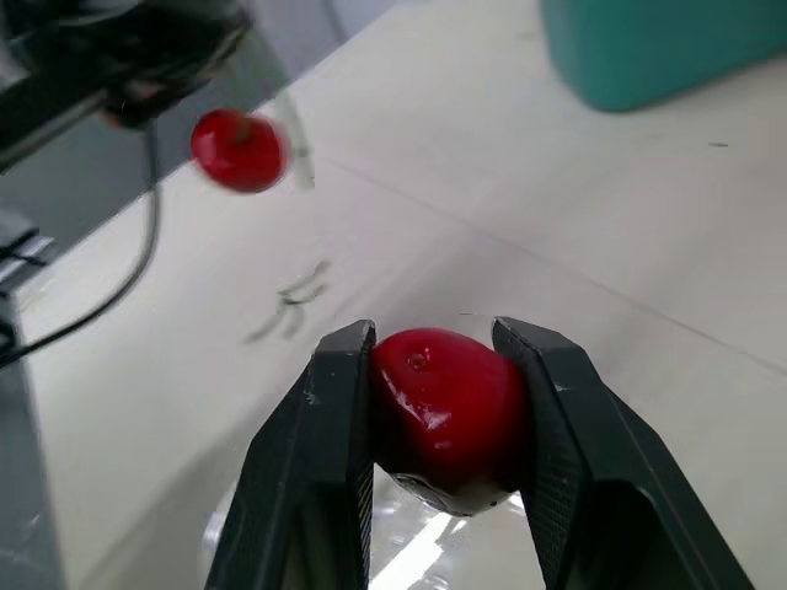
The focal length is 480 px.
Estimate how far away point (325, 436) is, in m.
0.061
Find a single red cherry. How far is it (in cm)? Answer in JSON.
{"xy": [448, 405], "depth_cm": 7.3}
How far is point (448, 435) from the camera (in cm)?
7.1
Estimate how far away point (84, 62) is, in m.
0.145
